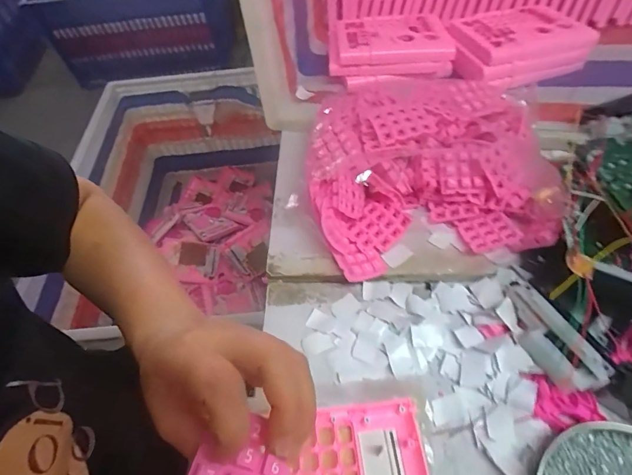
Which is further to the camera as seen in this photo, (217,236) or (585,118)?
(217,236)

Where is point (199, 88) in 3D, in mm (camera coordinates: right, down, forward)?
(-369, -470, 1152)

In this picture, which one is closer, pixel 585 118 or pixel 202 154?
pixel 585 118

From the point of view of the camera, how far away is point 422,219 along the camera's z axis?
16.65 inches

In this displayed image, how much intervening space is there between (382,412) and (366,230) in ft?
0.587

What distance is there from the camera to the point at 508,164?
0.380 m

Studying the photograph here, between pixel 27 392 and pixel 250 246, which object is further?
pixel 250 246

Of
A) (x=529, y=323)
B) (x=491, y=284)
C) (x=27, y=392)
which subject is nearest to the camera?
(x=27, y=392)

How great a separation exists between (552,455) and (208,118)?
1205 millimetres

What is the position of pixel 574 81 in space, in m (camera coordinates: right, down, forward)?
(0.385, -0.233, 0.544)

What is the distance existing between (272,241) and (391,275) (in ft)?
0.445

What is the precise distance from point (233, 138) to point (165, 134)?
22.7 cm

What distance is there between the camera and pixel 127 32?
1.704m

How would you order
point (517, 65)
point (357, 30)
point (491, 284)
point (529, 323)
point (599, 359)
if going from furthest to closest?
point (357, 30) → point (517, 65) → point (491, 284) → point (529, 323) → point (599, 359)

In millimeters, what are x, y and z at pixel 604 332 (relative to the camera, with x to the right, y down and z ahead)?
(248, 82, 313)

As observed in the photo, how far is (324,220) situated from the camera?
354mm

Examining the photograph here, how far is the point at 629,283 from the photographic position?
0.968 ft

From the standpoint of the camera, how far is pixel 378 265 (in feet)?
1.246

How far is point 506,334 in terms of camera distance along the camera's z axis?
1.093ft

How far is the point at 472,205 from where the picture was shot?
1.301 feet

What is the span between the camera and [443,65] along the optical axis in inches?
20.72

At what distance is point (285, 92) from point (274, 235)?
0.733 feet

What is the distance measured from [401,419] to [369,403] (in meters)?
0.028
